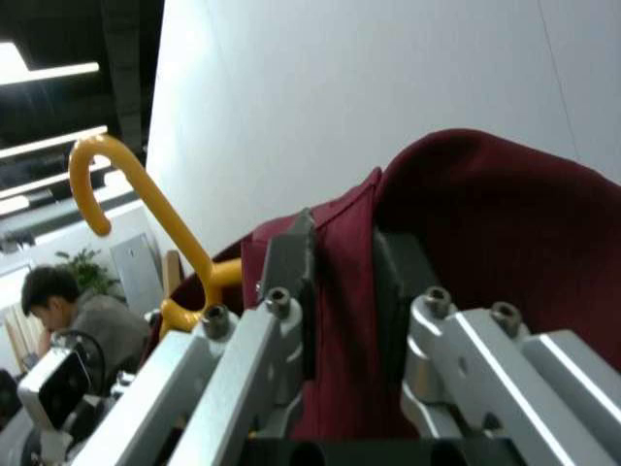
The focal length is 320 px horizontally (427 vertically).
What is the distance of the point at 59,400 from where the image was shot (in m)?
0.288

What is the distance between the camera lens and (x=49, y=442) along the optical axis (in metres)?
0.289

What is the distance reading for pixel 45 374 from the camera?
28.1 centimetres

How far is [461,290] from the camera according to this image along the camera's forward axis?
136 mm
